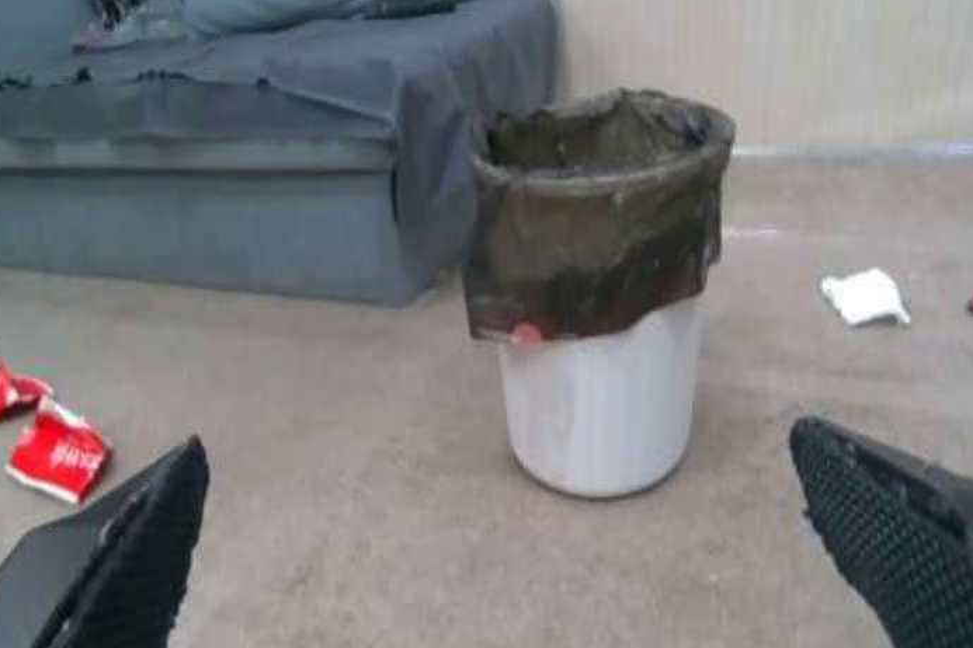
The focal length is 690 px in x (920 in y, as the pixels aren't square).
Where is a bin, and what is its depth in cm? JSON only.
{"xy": [603, 392], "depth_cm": 63.7}
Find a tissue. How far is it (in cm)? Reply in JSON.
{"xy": [865, 298], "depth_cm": 93.0}
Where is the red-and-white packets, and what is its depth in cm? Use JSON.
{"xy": [56, 450], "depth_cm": 83.8}
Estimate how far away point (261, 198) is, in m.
1.144
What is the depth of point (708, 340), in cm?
92.4
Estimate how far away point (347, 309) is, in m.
1.138
